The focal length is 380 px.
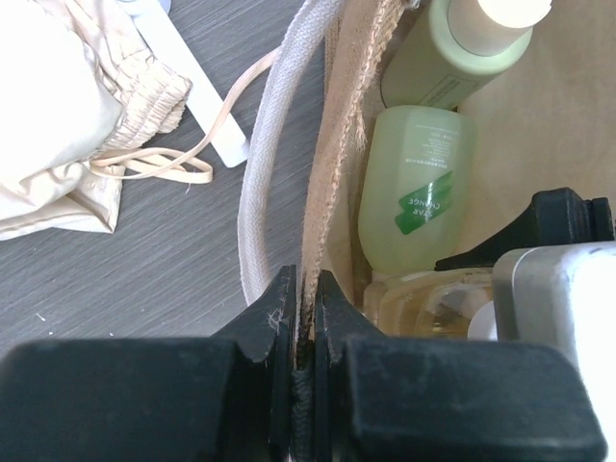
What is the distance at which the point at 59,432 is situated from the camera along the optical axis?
0.096 feet

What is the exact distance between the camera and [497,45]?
0.22 metres

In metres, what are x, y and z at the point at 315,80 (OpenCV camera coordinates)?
(0.007, -0.144, 0.356)

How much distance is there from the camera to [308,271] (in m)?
0.12

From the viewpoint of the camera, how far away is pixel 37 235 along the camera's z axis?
0.35 metres

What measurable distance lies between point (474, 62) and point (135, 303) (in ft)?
1.10

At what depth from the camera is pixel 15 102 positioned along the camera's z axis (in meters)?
0.24

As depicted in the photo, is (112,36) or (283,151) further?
(283,151)

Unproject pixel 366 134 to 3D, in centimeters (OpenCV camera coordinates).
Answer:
(5.3, -8.9, 34.1)

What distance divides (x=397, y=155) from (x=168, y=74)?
7.62 inches

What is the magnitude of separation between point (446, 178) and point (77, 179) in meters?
0.28

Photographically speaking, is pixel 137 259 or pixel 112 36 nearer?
pixel 112 36

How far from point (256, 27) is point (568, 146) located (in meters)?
0.28

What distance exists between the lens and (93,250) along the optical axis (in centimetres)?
34.8

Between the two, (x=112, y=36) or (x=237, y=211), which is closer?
(x=112, y=36)

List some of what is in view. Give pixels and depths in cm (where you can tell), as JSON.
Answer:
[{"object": "amber bottle", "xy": [423, 309]}, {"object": "whitish strap", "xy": [265, 174]}, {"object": "green bottle", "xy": [414, 189], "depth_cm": 29.1}]

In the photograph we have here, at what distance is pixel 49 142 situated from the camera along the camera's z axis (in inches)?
10.13

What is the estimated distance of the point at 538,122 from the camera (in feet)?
0.89
